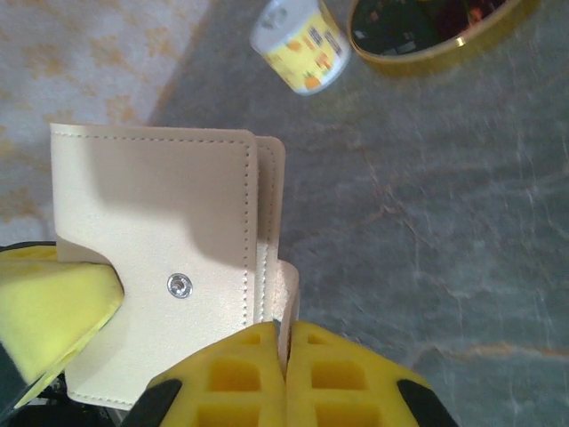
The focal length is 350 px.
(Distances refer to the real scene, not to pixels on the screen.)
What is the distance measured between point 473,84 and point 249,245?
21.6cm

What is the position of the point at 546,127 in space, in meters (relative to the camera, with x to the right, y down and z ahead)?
(0.151, -0.048, 0.201)

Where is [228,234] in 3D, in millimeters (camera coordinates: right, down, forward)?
(-19, 8, 111)

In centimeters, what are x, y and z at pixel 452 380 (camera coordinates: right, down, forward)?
(8.7, 8.9, 18.2)

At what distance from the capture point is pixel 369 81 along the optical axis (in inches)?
11.95

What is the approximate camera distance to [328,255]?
10.24 inches

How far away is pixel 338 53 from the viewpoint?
0.322 m

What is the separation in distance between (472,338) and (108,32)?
0.655m

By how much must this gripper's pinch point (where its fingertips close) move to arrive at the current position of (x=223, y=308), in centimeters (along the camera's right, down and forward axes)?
(-2.2, -0.2, 2.4)

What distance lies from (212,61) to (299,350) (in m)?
0.526

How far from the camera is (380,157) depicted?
265mm

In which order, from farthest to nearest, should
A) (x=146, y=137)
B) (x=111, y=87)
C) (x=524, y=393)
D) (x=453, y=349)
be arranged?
(x=111, y=87)
(x=453, y=349)
(x=524, y=393)
(x=146, y=137)

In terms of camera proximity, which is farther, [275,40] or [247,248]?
[275,40]

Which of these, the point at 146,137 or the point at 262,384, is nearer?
the point at 262,384

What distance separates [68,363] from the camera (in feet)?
0.434

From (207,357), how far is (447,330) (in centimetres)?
16.4

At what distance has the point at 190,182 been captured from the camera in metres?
0.110

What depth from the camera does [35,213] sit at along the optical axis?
54.3 centimetres

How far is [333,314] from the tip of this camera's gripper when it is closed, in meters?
0.153

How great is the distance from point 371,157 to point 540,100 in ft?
0.363

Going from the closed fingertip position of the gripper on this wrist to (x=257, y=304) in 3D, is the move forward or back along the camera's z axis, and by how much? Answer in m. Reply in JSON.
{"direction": "forward", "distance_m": 0.025}

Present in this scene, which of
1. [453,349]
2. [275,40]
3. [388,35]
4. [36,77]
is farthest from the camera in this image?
[36,77]

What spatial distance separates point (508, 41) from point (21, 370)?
31.5 centimetres

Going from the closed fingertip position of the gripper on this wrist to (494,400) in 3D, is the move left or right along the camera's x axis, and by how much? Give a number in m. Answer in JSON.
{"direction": "right", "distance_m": 0.100}

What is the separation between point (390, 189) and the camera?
0.249 m

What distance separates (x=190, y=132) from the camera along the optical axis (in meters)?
0.107

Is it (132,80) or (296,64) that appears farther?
(132,80)
